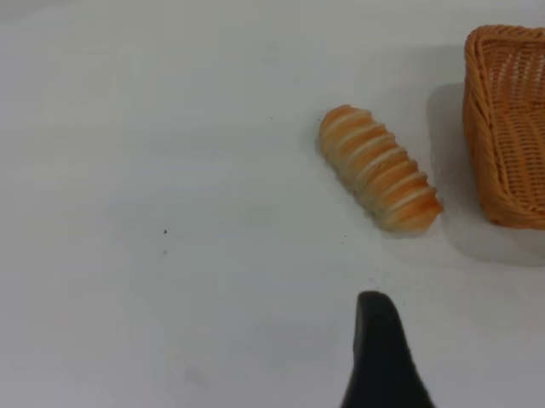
From the camera, how far is the bread at (378,167)? Tell me briefly.
=> Looks like 47.2 cm.
Tell me the distance from the viewpoint to the point at (463,349). Tell me briefly.
=> Estimated at 44.5 cm.
Could you work out the distance between the point at (437,206) and the bread at (378,167)? Tell me briefly.
=> Roughly 6.2 cm.
Check whether the distance from the camera to the point at (209,284) exceeds 30 cm.
=> Yes.
please estimate depth for the point at (20,17)
Tell me briefly.
=> Looks like 59.0 cm.
Where along the depth axis is the point at (437,206), counting from the camera? Tell me briefly.
=> Maybe 46.1 cm.
camera to the point at (119,269) distance pls
Answer in a sentence.
=> The depth is 46.7 cm.
